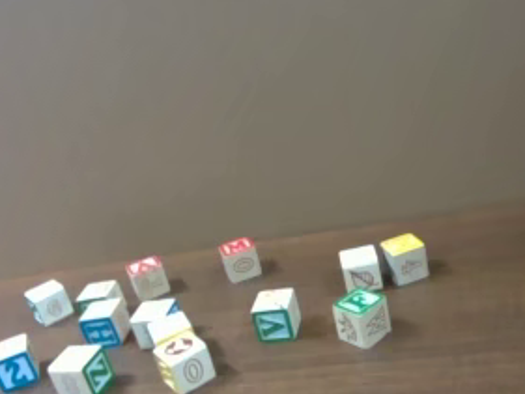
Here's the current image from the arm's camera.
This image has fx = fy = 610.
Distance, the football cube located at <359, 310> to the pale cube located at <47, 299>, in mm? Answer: Just about 314 mm.
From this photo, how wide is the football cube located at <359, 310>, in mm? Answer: Approximately 38 mm.
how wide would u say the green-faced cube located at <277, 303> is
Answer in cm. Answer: It measures about 4 cm.
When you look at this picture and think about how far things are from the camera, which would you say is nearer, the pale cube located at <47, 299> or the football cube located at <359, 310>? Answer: Looks like the football cube.
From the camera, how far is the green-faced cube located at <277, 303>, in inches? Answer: Close to 18 in.
